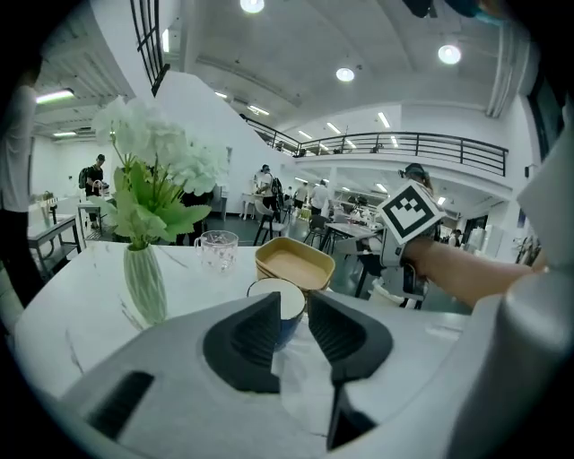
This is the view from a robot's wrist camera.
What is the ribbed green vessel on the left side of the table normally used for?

Holding flowers

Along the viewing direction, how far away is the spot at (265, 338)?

~82 mm.

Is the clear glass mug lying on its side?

No, the clear glass mug is standing upright.

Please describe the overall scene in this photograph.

The photograph shows a bright, spacious indoor area with white walls, ceiling lights and an upper level bordered by a dark railing. In the foreground, black gripper jaws extend over a white table that holds pale flowers, a clear glass mug, tan rectangular containers and a round vessel. Several people are visible among tables and chairs in the background.

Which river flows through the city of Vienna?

The Danube flows through Vienna.

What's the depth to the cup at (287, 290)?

~179 mm.

